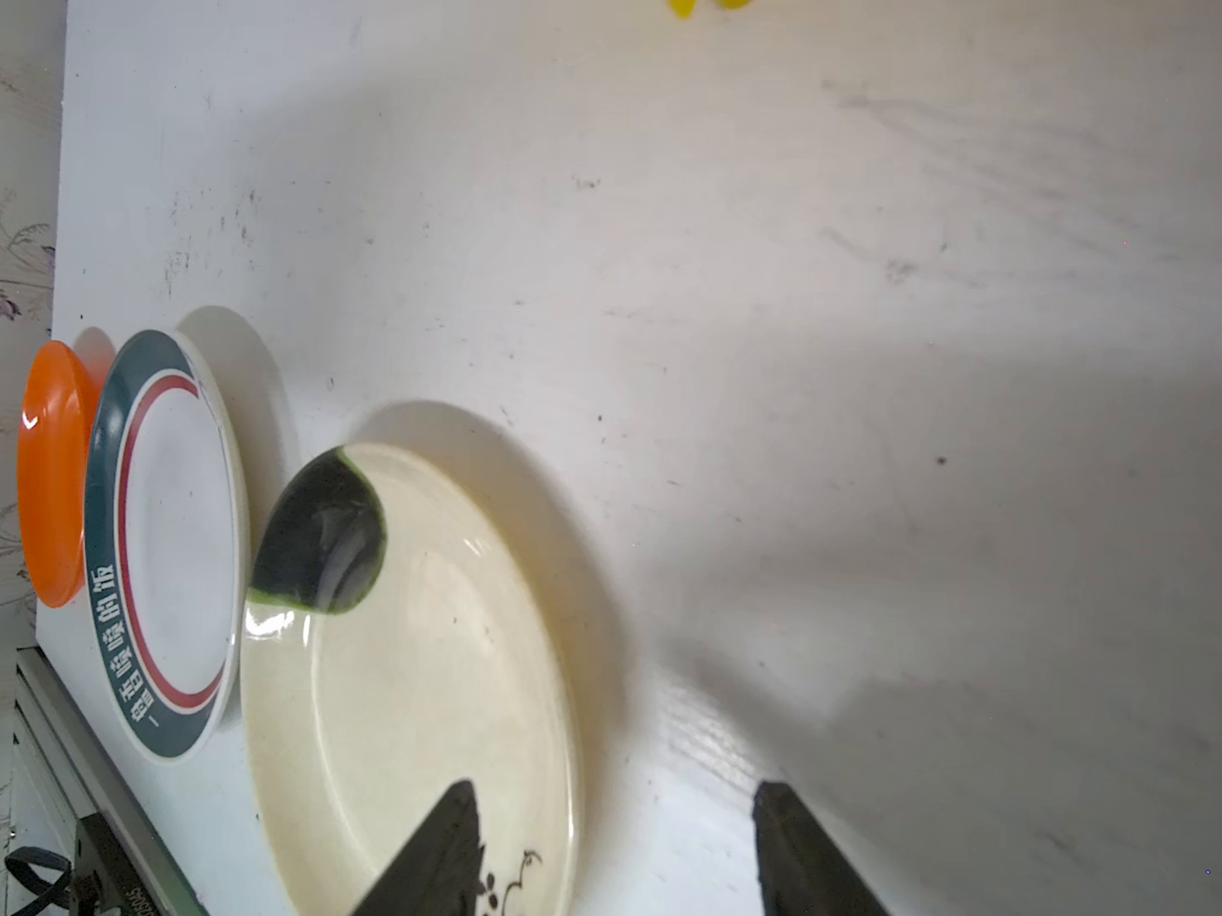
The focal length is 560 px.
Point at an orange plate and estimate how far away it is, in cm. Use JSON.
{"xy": [50, 443], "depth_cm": 35.4}
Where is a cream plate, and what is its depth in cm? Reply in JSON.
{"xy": [404, 689], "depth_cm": 17.2}
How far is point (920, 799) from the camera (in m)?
0.097
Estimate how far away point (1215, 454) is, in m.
0.076
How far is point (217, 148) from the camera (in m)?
0.248
